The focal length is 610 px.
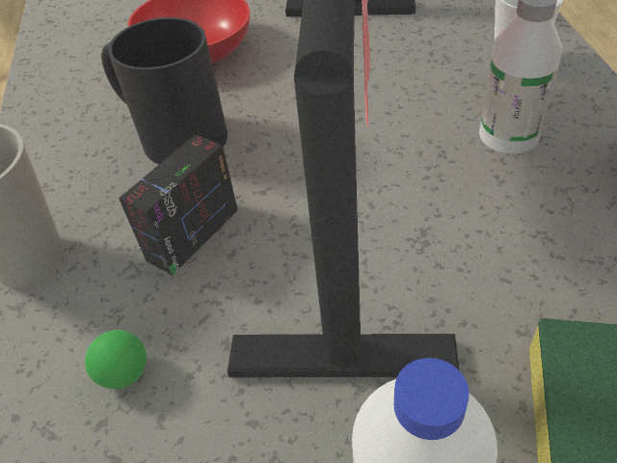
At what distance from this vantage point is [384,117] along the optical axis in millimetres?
618

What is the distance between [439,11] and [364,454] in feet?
2.039

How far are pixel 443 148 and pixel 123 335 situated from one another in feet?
1.098

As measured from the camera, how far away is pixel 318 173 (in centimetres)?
28.7

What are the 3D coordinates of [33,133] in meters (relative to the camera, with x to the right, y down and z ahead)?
(-0.279, -0.100, 0.641)

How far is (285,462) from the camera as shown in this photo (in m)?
0.392

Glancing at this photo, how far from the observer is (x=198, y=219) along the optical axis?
50.0 centimetres

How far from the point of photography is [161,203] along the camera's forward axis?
17.90 inches

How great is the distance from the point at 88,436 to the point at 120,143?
30.6cm

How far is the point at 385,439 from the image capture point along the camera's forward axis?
0.262 m

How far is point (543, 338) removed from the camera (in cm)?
39.2

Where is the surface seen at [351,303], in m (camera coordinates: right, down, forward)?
(0.026, 0.043, 0.368)

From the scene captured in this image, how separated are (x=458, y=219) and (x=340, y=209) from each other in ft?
0.790

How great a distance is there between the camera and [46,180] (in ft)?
1.938

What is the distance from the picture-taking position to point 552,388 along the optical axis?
0.368 m

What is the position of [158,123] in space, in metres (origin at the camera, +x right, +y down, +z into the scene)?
(-0.132, -0.095, 0.552)
